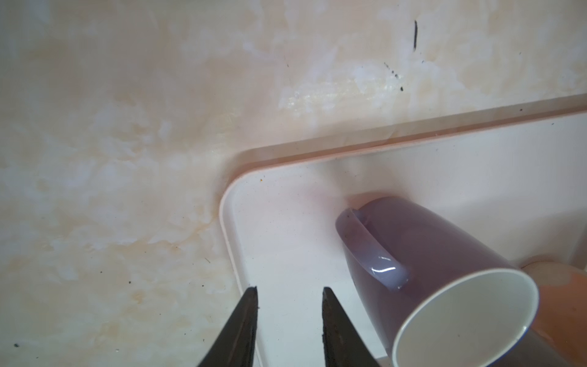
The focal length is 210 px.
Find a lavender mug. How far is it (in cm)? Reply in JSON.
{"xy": [431, 289], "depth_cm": 10.2}
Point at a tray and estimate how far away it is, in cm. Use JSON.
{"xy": [502, 180], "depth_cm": 19.0}
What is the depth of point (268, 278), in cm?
19.4
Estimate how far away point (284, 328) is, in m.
0.22
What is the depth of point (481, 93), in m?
0.16
